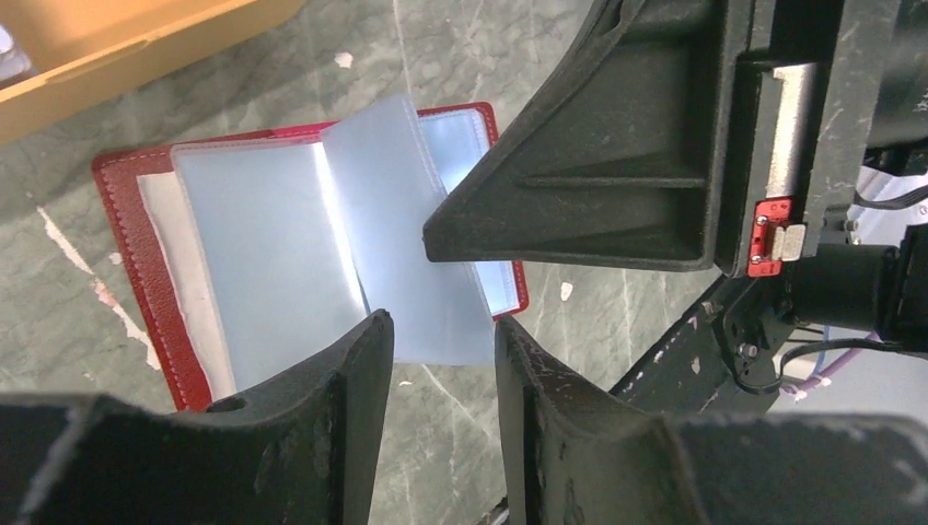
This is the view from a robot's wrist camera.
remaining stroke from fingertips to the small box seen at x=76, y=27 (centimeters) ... 7
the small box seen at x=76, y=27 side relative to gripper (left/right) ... left
